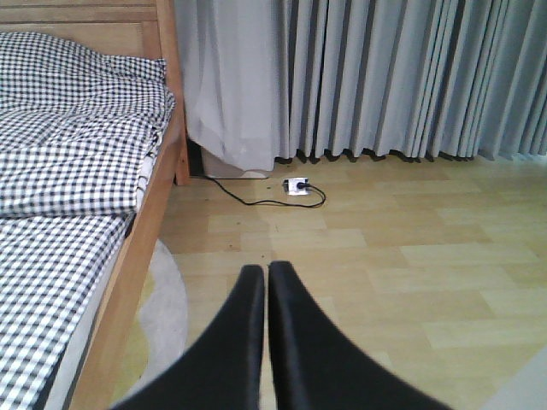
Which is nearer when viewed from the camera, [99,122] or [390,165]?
[99,122]

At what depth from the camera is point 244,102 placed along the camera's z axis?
190.2 cm

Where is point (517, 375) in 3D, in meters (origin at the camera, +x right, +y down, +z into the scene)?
(0.675, 0.502, 1.144)

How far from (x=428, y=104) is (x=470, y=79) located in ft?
0.70

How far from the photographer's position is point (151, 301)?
1.35m

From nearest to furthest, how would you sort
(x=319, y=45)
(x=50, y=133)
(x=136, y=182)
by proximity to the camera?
1. (x=136, y=182)
2. (x=50, y=133)
3. (x=319, y=45)

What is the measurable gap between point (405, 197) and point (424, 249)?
384 mm

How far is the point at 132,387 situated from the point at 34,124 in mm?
739

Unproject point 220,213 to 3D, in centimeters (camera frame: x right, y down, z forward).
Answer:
(-18.8, 11.2, 181.0)

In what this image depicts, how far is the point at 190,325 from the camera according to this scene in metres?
1.28

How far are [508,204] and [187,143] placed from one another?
147.7 cm

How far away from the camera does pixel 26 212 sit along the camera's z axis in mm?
916

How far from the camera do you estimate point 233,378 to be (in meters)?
0.07

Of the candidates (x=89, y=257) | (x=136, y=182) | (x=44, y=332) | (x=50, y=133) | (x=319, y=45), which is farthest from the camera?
(x=319, y=45)

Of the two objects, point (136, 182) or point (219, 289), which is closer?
point (136, 182)

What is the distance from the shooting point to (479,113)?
212.2 cm

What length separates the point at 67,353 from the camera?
0.67 m

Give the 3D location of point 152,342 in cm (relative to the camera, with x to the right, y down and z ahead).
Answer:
(-31.9, 44.2, 121.5)

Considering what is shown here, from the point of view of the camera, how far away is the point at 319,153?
2.19m

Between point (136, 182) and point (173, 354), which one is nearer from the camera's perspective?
point (136, 182)

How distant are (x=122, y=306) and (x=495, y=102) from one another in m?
2.02

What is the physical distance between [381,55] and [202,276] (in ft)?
4.30

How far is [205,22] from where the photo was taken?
1767 millimetres
